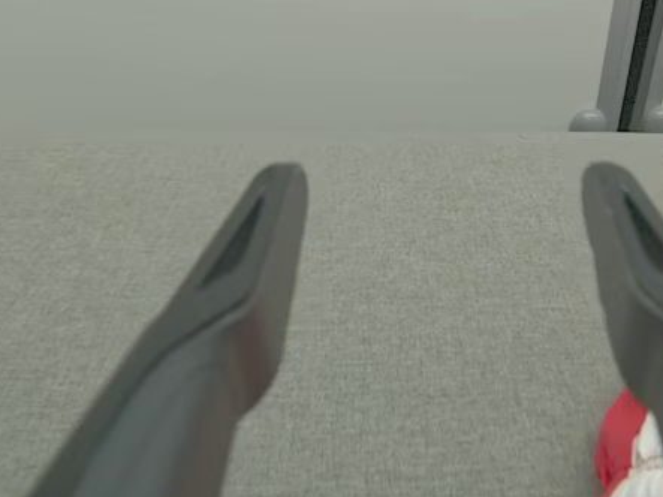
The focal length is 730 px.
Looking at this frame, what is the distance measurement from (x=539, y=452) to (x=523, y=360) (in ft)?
0.138

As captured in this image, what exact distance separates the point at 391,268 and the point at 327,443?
9.9cm

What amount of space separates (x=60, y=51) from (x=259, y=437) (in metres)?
0.644

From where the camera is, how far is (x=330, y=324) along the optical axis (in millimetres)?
291

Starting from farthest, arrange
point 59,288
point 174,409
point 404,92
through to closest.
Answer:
point 404,92, point 59,288, point 174,409

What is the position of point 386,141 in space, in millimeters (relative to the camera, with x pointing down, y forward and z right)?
(-65, 432, 33)

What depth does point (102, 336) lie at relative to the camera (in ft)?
0.955

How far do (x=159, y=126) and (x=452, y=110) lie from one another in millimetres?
319

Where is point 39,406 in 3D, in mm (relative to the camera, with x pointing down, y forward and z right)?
(51, 264, -95)

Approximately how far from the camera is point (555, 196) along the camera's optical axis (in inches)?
14.57

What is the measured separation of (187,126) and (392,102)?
224mm

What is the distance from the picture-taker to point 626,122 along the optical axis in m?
0.795

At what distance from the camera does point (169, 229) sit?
35.4 cm

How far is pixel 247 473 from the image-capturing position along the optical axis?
0.236 m

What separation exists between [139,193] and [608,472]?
269mm

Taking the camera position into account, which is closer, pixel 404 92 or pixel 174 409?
pixel 174 409

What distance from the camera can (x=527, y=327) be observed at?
28.3 cm

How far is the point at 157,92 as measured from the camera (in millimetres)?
799

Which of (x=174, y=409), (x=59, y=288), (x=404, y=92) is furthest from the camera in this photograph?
(x=404, y=92)

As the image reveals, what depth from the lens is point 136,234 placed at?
0.354 m

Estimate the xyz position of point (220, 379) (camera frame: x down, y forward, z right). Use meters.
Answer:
(0.013, 0.075, -0.010)
